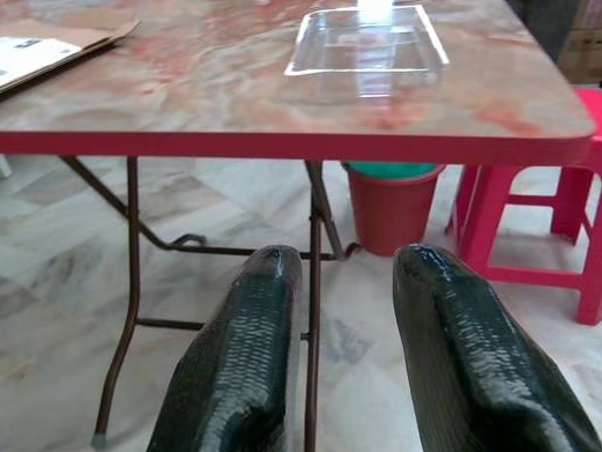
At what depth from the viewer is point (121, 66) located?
43.3 cm

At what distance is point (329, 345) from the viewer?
1024 mm

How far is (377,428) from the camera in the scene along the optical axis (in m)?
0.868

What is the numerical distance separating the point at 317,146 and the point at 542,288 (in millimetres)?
1000

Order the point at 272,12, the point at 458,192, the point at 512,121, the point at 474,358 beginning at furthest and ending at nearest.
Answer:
the point at 458,192 → the point at 272,12 → the point at 512,121 → the point at 474,358

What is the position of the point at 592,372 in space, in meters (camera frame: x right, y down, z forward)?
(0.574, 0.289, 0.906)

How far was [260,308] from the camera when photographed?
6.8 cm

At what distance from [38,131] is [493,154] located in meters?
0.295

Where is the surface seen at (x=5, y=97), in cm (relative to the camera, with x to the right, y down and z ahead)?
(-24.0, -10.4, 38.5)

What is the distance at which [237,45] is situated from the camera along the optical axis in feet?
1.483

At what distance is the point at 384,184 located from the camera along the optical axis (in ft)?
3.507

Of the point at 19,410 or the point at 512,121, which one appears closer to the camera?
the point at 512,121

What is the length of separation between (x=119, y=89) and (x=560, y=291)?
1055mm

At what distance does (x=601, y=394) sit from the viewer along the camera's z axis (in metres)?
0.871

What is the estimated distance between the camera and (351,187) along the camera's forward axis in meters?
1.187

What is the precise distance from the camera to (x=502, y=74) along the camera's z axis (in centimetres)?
34.2

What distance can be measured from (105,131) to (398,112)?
0.628ft

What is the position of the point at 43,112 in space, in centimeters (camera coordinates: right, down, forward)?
(-19.1, -8.4, 35.0)

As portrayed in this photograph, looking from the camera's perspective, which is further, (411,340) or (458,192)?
(458,192)

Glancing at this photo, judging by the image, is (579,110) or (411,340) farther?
(579,110)

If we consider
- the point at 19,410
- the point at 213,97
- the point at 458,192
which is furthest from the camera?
the point at 458,192

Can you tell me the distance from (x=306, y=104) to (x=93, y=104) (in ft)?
0.547

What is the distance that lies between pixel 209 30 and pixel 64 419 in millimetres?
826
